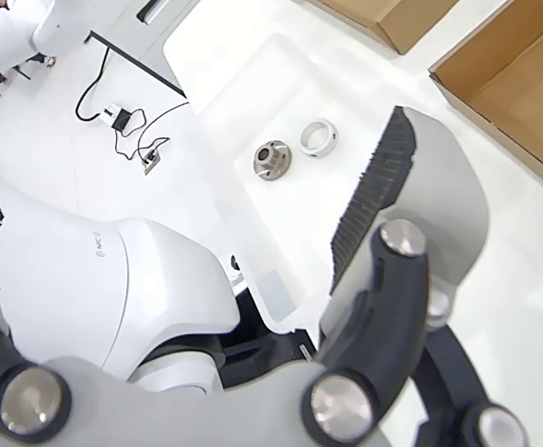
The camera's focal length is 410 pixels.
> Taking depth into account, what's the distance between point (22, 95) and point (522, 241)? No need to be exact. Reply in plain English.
approx 452 centimetres
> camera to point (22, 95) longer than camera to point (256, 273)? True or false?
true
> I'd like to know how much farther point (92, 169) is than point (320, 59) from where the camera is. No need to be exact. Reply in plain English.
Roughly 195 centimetres farther from the camera.
